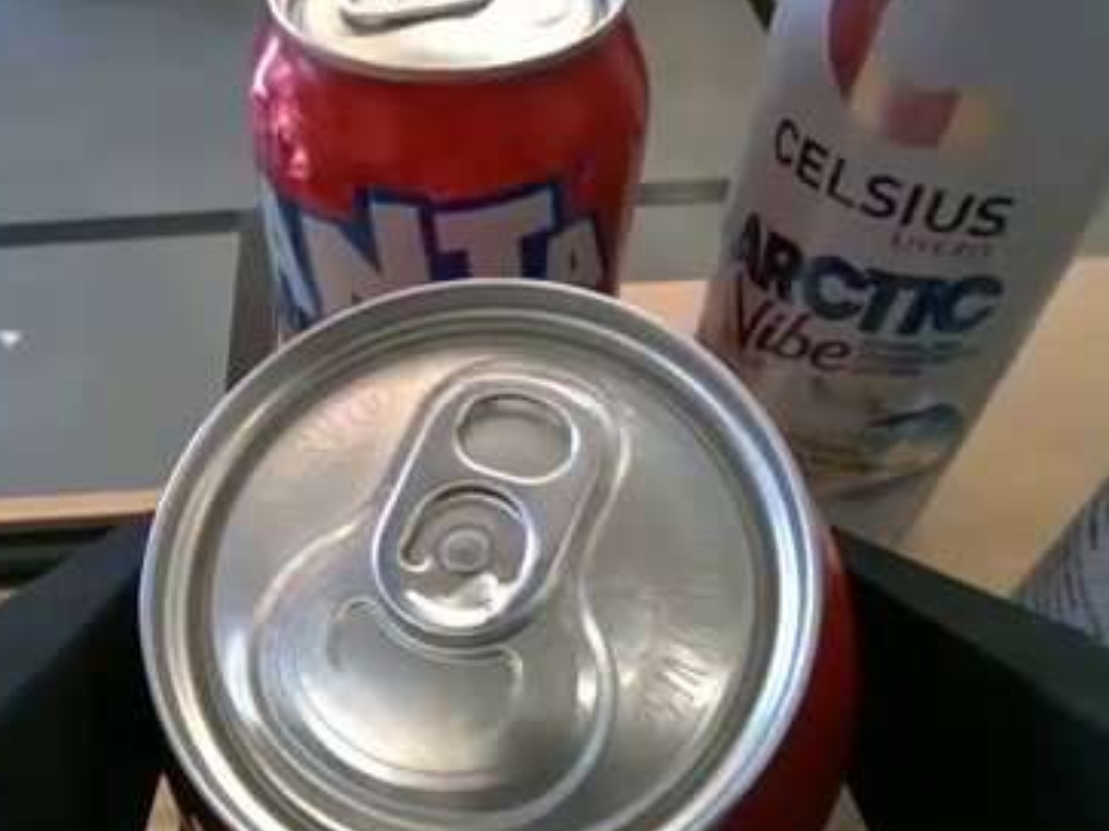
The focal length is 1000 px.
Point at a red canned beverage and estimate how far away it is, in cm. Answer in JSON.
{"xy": [450, 96], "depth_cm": 13.6}
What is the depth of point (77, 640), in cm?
7.6
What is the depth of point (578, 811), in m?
0.072
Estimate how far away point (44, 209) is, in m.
2.047
